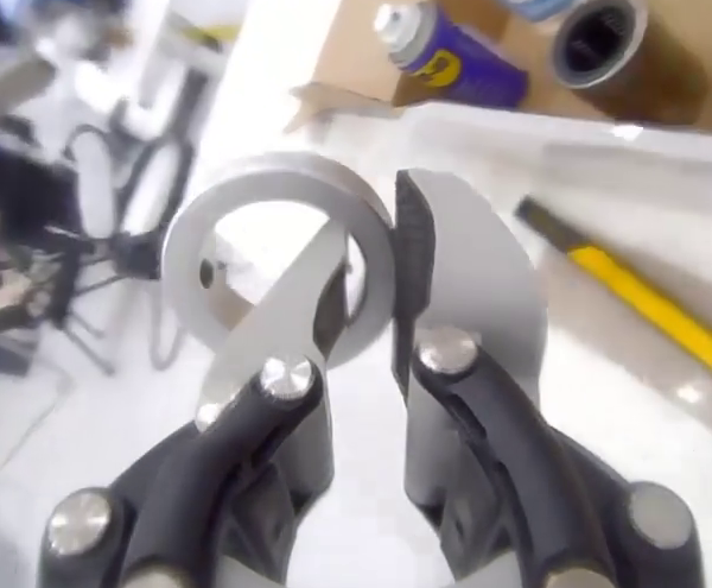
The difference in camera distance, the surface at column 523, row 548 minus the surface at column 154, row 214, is -110 inches.
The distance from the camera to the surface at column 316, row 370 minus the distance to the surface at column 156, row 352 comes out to -107 inches.
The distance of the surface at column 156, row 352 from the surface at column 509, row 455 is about 115 inches.
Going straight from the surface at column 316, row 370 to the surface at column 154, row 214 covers 117 inches.
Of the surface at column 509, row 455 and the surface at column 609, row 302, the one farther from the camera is the surface at column 609, row 302.
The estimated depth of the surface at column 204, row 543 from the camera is 3 inches.
